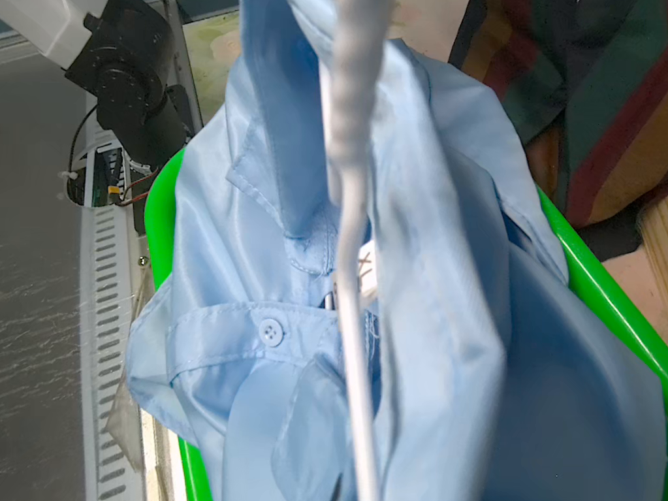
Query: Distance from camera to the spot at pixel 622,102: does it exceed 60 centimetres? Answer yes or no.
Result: No
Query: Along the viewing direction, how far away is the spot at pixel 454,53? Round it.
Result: 43 centimetres
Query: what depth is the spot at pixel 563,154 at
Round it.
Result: 35 centimetres
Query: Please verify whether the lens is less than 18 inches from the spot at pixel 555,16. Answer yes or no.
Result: Yes
